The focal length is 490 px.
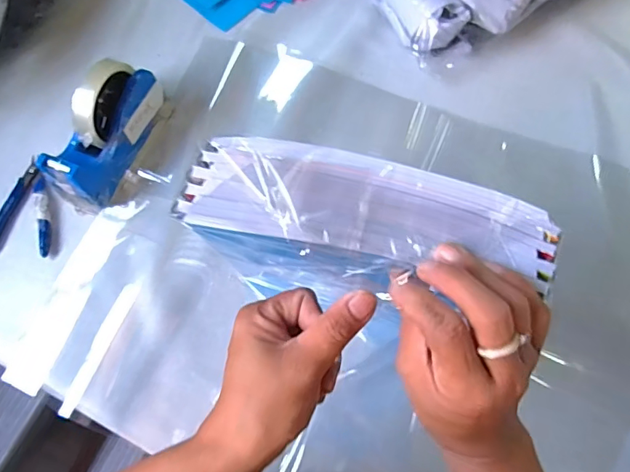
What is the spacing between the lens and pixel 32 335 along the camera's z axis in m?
0.487

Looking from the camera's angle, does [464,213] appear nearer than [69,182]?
Yes

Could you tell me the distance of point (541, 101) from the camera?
1.955ft

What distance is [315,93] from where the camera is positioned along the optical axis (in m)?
0.568

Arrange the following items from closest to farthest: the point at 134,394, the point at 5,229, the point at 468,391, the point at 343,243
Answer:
the point at 468,391
the point at 343,243
the point at 134,394
the point at 5,229

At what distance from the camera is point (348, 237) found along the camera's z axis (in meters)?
0.271

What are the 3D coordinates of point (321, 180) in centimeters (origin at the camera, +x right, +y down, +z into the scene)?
(0.3, -3.3, 28.2)

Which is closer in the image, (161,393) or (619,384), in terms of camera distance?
(161,393)

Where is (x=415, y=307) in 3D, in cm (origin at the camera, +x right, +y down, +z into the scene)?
(4.8, 3.3, 24.2)

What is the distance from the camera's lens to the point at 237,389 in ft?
0.910

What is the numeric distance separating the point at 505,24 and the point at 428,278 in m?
0.442

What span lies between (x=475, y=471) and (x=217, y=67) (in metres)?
0.518

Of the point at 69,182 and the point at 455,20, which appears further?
the point at 455,20

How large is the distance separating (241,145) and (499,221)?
0.502ft

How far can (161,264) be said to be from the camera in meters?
0.518

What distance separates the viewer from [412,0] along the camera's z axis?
0.546m

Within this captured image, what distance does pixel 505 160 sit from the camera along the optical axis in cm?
57.9

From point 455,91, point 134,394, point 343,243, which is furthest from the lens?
point 455,91

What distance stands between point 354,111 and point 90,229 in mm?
330

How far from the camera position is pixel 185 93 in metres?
0.584

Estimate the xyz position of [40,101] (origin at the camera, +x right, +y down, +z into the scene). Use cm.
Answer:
(-34.7, -16.9, 57.8)

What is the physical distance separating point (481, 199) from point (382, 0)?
39.8 centimetres

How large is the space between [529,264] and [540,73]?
42.9 centimetres
